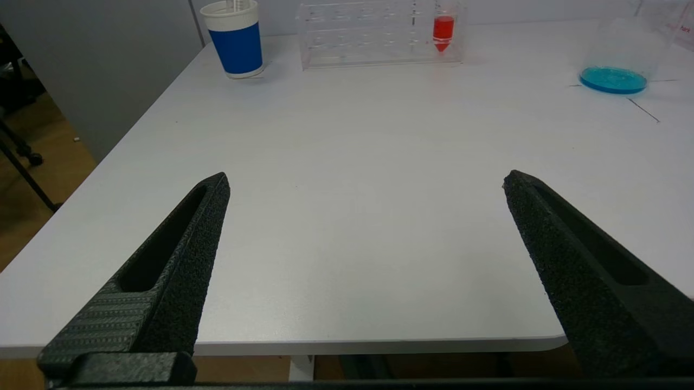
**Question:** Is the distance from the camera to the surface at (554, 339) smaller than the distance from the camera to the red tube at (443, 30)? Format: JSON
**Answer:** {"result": true}

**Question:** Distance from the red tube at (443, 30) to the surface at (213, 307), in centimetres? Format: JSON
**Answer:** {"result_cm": 46.8}

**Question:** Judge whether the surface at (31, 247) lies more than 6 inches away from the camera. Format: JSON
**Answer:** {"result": true}

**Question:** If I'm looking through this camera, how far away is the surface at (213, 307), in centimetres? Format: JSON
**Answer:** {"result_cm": 24.7}

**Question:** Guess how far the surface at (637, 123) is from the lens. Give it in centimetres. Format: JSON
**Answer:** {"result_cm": 38.3}

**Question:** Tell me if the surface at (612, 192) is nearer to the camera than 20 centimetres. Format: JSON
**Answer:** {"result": false}

